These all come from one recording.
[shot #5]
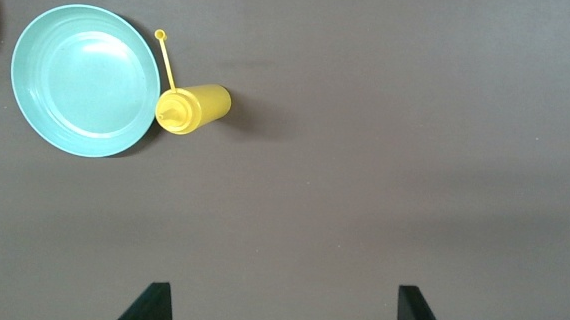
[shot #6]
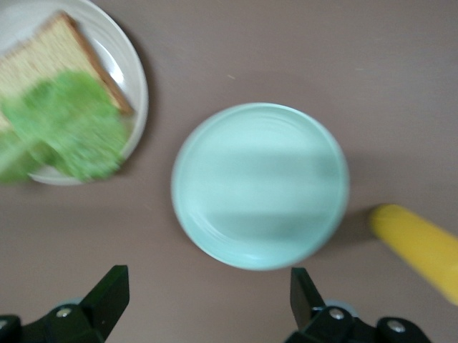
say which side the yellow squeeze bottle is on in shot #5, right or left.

left

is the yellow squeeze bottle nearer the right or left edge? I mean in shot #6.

right

